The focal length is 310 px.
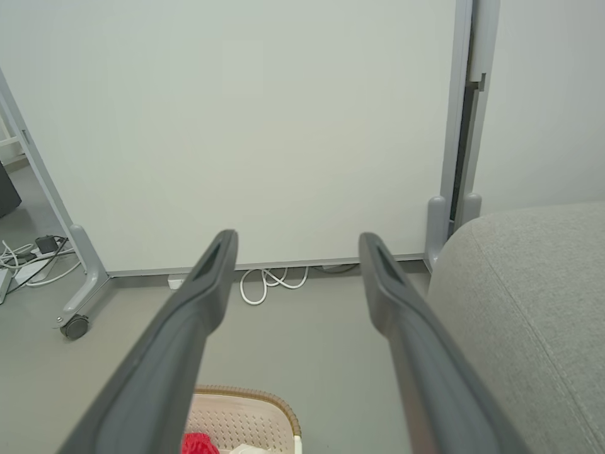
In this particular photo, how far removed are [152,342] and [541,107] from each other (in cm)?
79.3

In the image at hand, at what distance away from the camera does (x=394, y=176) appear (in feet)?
2.313

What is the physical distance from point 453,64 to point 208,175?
57.0 centimetres

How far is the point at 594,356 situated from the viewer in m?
0.225

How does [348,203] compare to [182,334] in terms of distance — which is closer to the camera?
[182,334]

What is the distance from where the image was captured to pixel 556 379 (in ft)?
0.755

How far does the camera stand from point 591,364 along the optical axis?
0.222 metres

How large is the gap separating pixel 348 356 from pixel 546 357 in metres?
0.458

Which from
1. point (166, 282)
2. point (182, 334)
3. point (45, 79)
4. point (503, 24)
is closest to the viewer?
point (182, 334)

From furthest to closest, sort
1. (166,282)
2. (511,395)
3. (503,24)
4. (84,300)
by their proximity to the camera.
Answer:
(166,282) > (84,300) > (503,24) > (511,395)

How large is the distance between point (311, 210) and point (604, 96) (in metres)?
0.649

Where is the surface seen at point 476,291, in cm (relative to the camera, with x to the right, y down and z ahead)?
(19.9, 7.4, 35.2)

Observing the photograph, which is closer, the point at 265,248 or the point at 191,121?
the point at 191,121

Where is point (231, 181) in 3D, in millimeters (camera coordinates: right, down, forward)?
(-171, -109, 739)

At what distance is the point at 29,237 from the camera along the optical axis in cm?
141.3

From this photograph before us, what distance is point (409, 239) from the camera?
0.786 meters

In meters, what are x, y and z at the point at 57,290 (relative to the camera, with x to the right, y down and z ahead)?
(-0.819, 0.211, 1.000)

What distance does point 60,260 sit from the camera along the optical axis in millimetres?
1160

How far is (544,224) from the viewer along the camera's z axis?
0.374 meters

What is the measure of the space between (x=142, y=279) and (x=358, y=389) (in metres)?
0.755

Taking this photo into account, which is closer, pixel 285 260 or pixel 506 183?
pixel 506 183

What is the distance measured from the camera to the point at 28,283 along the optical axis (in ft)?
3.443

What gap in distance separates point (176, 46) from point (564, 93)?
778 millimetres
